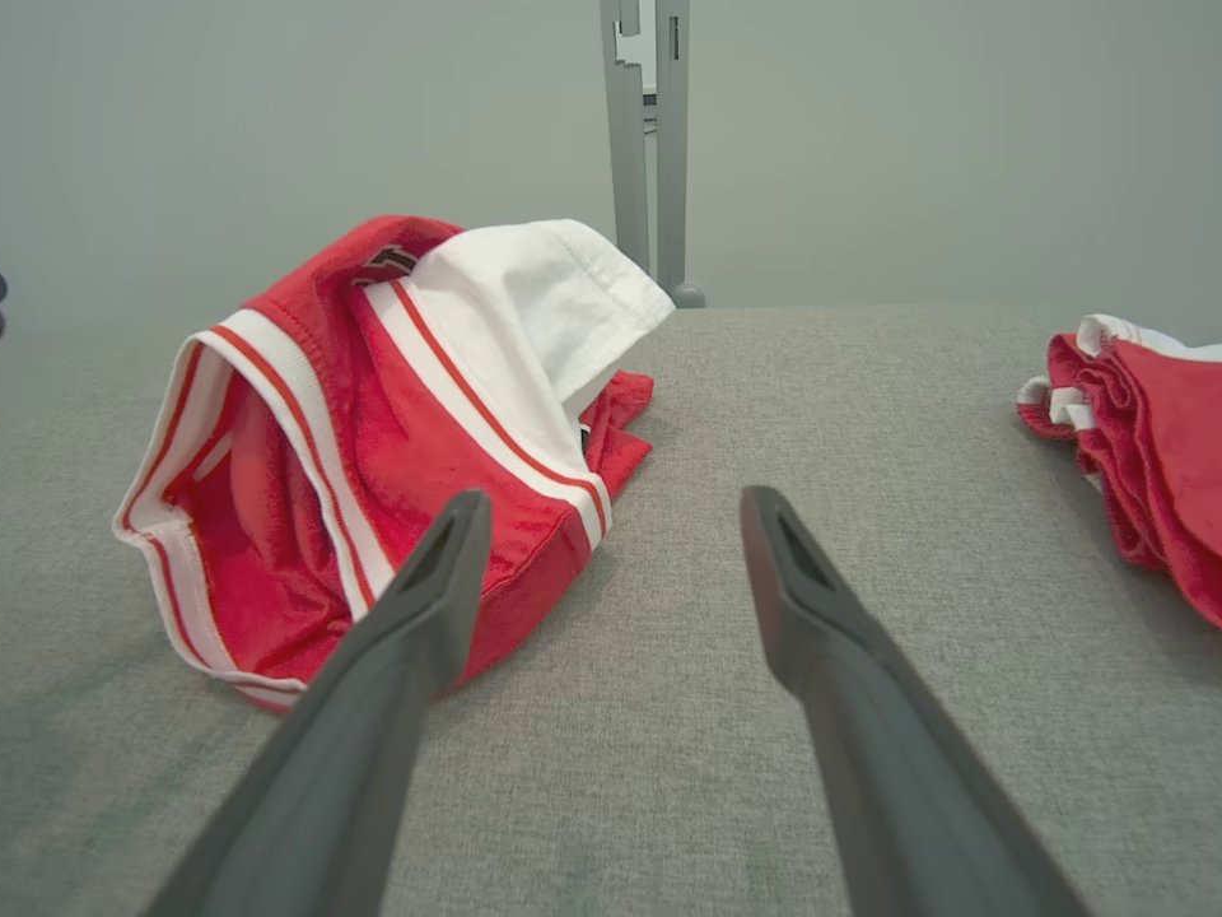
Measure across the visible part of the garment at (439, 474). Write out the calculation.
True size ~ 15.1 cm
Endpoints: (184, 344), (593, 552)
Size in pixels = sqrt((593 - 184)**2 + (552 - 344)**2) = 459 px
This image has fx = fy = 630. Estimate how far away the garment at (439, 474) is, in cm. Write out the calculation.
Depth = focal length * true size / size in pixels = 630 * 15.1 / 459 = 20.7 cm
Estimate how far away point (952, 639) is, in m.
0.21
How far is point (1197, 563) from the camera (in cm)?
19.6
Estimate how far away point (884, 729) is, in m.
0.07
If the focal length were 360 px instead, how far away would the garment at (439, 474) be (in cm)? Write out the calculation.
Depth = focal length * true size / size in pixels = 360 * 15.1 / 459 = 11.8 cm
